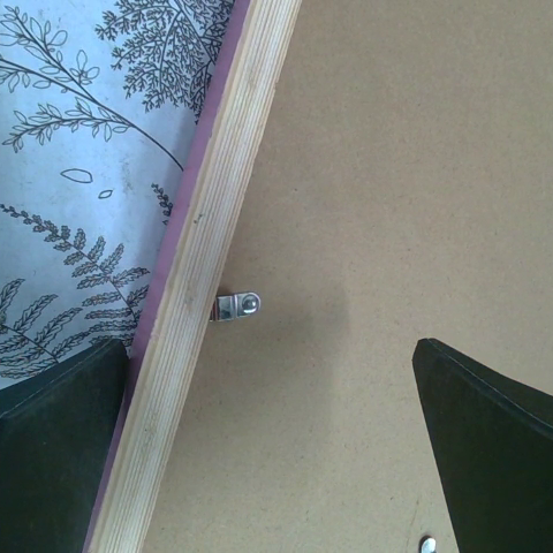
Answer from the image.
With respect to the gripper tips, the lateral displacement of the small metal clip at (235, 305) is 1.2cm to the left.
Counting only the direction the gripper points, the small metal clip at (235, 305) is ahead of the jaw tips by 1.6cm.
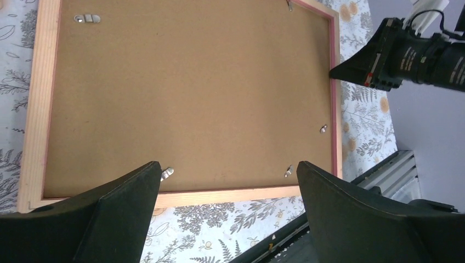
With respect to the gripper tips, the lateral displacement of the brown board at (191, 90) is 5.2cm to the left.
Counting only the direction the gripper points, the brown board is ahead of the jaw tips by 15.2cm.
